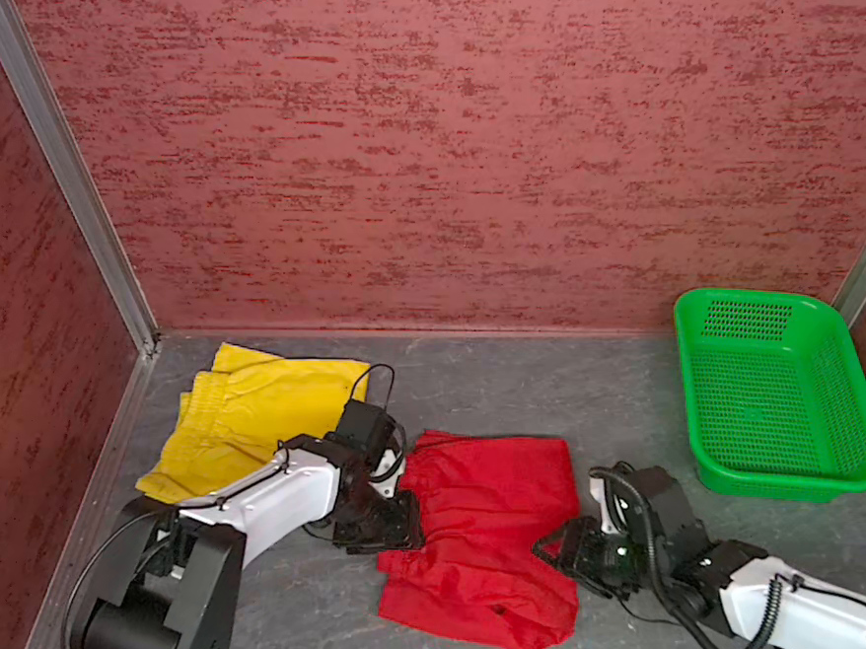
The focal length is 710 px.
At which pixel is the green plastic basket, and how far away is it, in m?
(776, 396), 1.152 m
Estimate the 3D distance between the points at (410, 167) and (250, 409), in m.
0.431
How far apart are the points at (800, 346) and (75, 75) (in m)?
1.144
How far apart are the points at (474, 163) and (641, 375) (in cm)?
44.9
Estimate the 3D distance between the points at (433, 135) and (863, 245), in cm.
69.8
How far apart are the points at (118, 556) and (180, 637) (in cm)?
7.5
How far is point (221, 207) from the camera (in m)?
1.073
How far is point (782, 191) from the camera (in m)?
1.052
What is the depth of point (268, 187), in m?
1.044
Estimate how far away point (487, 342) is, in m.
1.234
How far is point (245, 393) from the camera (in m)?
1.101
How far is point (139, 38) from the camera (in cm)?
88.7
